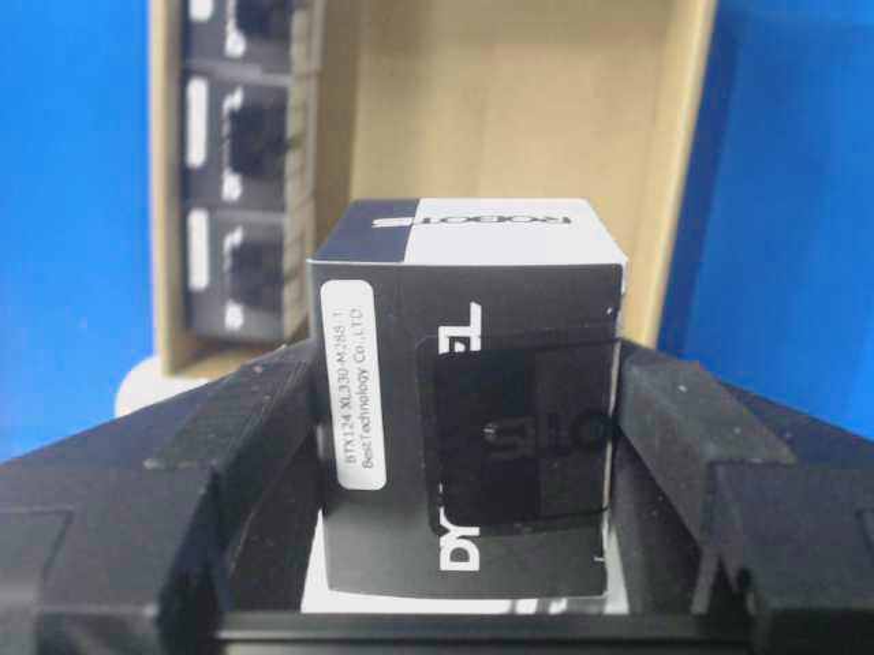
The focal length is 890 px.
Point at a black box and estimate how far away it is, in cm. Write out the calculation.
Position in the image: (429, 299)
Endpoints: (322, 398), (612, 398)
Size in pixels = 612 - 322 = 290 px
Actual size ≈ 4.5 cm
Depth = focal length × actual size / size in pixels = 890 × 4.5 / 290 = 13.8 cm
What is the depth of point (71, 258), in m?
0.470
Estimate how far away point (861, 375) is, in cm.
44.4
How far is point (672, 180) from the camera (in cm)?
35.8
